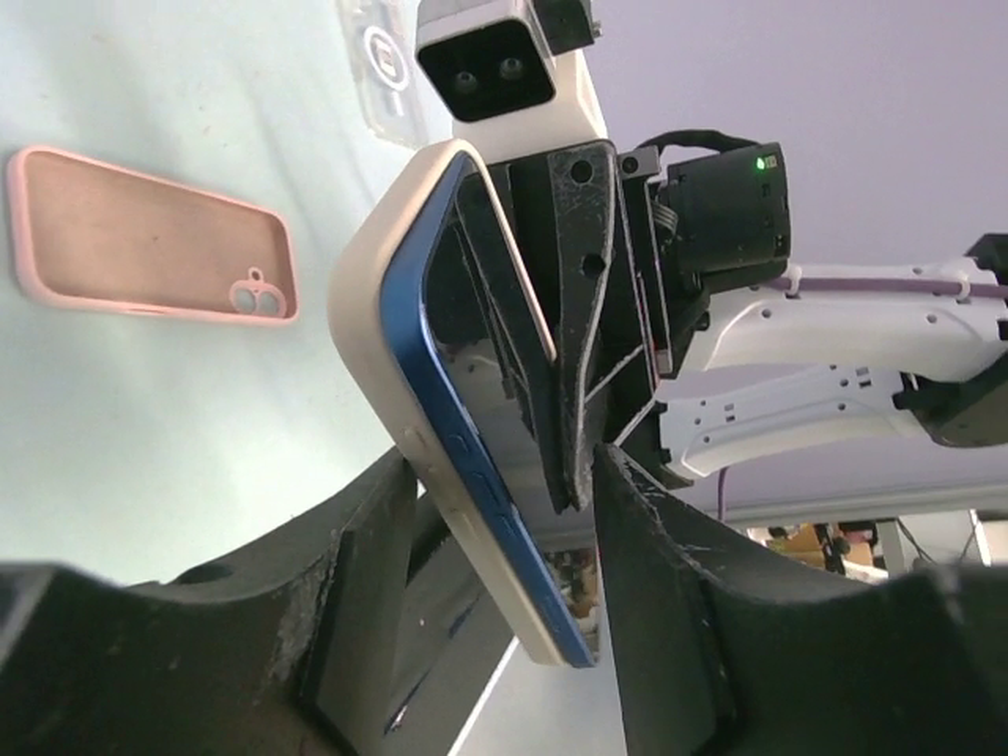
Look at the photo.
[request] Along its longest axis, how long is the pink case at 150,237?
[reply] 0.150 metres
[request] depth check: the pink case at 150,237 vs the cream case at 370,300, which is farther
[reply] the pink case
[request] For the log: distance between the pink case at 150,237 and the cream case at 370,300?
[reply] 0.280 metres
